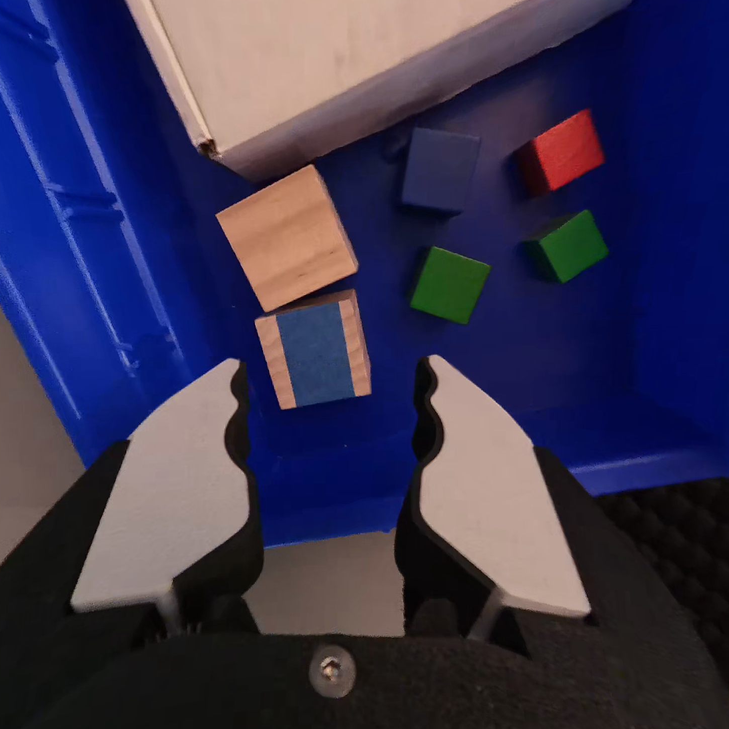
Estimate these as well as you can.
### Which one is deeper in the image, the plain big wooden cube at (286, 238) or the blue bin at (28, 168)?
The plain big wooden cube, it's more distant.

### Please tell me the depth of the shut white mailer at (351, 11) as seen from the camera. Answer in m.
Roughly 0.116 m from the viewpoint.

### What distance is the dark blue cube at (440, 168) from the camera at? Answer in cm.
Depth: 15.3 cm.

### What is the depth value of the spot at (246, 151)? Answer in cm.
It's about 13.3 cm away.

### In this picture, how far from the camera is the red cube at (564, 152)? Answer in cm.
15.6 cm, roughly.

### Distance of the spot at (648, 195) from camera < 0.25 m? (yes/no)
yes

